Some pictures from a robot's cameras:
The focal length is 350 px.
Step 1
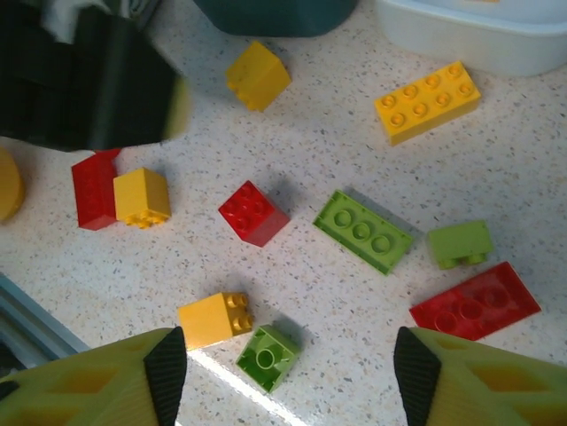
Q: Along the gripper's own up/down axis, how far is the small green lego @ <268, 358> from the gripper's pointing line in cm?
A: Down by 12.0 cm
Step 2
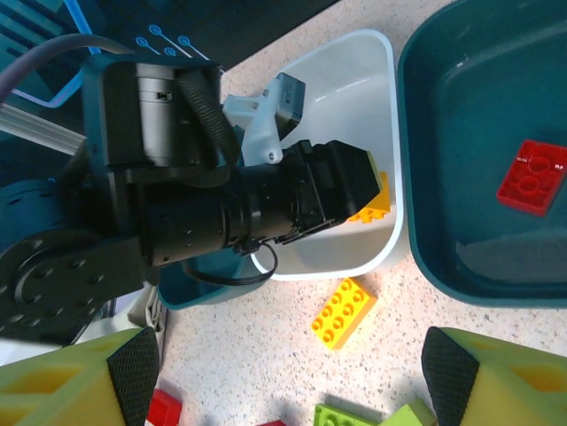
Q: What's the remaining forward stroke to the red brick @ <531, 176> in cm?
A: 17.4 cm
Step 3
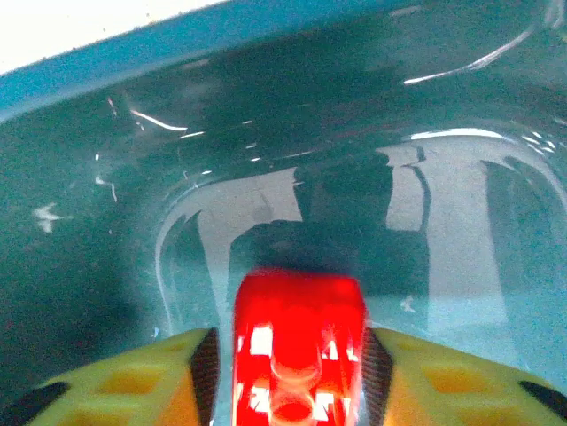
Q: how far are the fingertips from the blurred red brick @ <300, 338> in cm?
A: 1.1 cm
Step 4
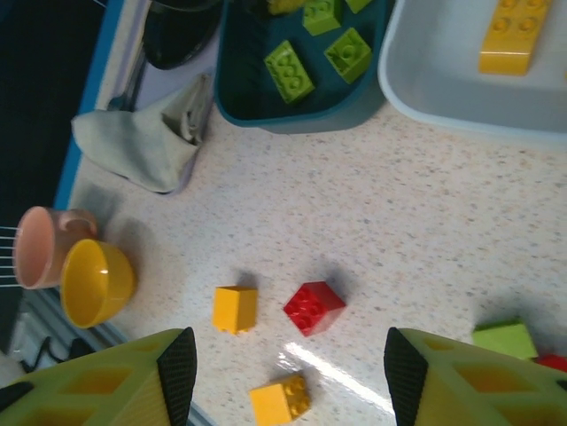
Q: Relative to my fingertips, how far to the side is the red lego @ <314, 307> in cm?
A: Right by 2.2 cm
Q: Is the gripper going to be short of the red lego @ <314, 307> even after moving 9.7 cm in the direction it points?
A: Yep
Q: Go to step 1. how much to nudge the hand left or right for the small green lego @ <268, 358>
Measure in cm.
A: Left by 1.3 cm
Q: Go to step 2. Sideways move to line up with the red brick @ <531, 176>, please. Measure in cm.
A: Right by 18.1 cm
